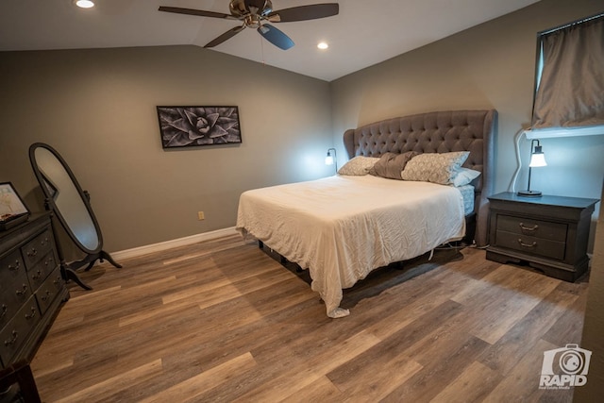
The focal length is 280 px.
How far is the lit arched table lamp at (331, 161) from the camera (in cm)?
478.5
